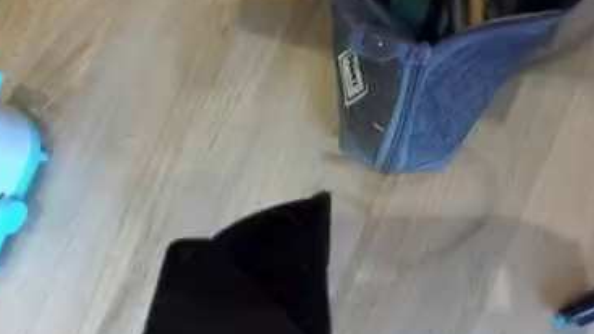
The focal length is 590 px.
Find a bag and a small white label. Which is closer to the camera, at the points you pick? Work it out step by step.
Bag: pixel (420, 83), depth ≈ 30.8 cm
Small white label: pixel (355, 85), depth ≈ 35.5 cm
Comparison: 30.8 < 35.5
Closer to the camera: bag
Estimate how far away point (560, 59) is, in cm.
39.5
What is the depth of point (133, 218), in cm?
41.1
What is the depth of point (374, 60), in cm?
32.7
